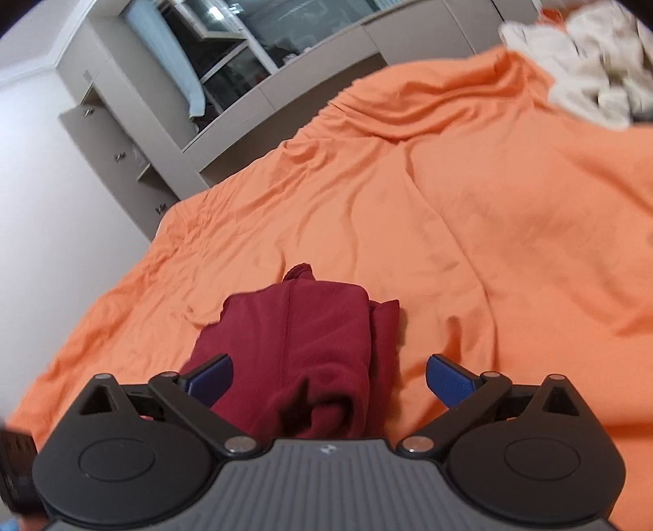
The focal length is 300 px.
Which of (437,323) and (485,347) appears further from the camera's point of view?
(437,323)

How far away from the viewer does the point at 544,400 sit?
0.066 metres

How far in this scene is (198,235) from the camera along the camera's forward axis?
3.699 ft

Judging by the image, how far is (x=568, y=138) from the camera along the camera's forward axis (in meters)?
0.207

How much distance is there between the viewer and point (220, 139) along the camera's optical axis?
5.425ft

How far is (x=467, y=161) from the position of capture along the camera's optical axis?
31.0 cm

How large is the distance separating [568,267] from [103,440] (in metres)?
0.259

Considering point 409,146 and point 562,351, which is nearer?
point 562,351

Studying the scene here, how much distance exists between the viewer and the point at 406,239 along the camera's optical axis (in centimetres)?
31.9

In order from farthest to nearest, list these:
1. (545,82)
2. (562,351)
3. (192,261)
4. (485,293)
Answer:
1. (192,261)
2. (545,82)
3. (485,293)
4. (562,351)

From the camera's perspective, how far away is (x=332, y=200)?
525mm

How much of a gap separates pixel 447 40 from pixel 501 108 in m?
1.251

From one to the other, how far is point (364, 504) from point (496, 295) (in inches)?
7.57

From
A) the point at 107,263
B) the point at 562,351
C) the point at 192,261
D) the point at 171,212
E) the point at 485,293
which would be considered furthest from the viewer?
the point at 107,263

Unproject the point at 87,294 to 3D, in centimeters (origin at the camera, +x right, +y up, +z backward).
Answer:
(-149.1, -6.9, -142.2)

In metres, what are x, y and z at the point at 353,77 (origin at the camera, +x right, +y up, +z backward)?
(0.138, 1.179, -1.439)

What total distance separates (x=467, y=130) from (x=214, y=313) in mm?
505

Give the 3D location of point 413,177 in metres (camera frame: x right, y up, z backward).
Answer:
(0.113, 0.143, -0.379)

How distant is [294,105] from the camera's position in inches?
63.27

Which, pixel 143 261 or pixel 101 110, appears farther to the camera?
pixel 101 110

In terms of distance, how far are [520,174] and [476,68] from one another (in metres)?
0.436

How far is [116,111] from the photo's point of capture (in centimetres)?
150.9

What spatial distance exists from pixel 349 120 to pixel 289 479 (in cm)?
77.9
